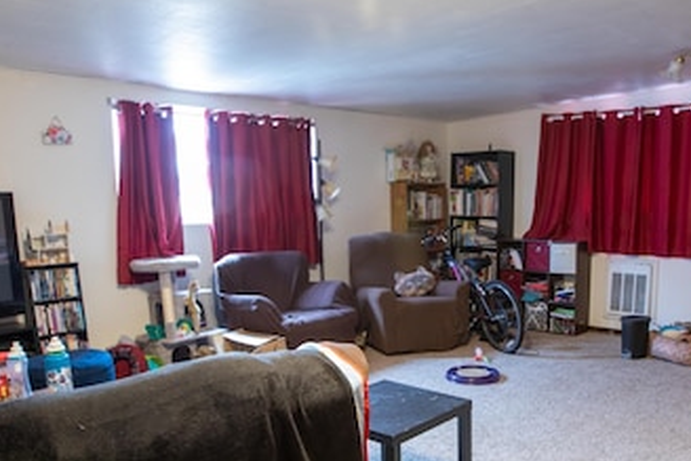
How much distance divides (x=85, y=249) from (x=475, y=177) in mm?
3655

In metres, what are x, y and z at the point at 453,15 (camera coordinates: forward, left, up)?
(2.87, -0.53, 0.99)

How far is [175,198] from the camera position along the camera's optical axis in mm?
4710

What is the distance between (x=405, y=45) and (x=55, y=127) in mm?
2400

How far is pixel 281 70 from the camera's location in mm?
4060

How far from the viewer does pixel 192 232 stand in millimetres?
4951

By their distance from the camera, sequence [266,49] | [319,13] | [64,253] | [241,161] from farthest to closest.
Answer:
[241,161]
[64,253]
[266,49]
[319,13]

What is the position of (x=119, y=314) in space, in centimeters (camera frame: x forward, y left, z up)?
(448, 161, -64)

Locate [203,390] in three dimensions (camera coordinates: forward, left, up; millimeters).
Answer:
(1359, 318, -371)

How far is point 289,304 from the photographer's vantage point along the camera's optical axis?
4.98 m

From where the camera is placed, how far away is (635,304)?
4990 millimetres

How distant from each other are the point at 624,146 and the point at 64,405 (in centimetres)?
491

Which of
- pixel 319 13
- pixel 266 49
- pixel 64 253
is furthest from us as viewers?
pixel 64 253

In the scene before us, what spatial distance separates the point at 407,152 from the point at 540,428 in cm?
366

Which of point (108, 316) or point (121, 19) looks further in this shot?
point (108, 316)

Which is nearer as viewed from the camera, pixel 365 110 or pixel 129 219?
pixel 129 219

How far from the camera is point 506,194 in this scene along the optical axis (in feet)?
19.2

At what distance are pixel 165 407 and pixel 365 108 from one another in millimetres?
4686

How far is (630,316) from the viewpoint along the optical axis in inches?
183

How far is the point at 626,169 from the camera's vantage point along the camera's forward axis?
4952 mm

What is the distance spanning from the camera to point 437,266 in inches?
238

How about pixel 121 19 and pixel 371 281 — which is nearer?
pixel 121 19

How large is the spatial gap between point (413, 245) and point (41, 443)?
4.62 m
